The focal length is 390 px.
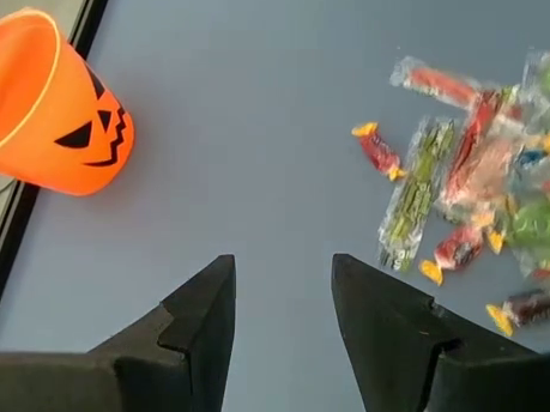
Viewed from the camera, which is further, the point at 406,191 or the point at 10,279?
the point at 10,279

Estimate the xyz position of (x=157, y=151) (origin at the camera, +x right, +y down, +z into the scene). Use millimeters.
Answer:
(-116, -54, 377)

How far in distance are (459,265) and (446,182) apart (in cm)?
5.8

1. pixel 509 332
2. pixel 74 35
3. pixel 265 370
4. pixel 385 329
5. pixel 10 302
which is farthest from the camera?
pixel 74 35

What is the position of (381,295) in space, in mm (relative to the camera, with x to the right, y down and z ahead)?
(22, 18, 80)

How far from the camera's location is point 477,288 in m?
0.249

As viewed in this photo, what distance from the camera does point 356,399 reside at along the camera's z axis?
0.248m

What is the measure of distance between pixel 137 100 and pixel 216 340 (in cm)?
38.9

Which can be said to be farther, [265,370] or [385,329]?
[265,370]

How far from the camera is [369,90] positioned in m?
0.323

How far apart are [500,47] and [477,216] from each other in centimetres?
13.7

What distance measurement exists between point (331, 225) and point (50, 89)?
0.235m

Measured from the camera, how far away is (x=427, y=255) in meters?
0.265

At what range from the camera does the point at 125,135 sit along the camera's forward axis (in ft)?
1.236

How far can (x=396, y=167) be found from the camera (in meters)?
0.290

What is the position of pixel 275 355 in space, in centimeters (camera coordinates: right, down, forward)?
(0.0, 10.6, 27.3)

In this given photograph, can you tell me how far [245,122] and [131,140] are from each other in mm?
123

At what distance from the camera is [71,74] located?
30.3 centimetres

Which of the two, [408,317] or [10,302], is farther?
[10,302]

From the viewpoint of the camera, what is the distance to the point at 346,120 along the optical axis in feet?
1.051

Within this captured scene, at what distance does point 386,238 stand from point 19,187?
38.4cm

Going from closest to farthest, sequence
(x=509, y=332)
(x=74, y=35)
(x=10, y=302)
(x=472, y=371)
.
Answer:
(x=472, y=371)
(x=509, y=332)
(x=10, y=302)
(x=74, y=35)

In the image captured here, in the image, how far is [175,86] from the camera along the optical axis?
39.9cm
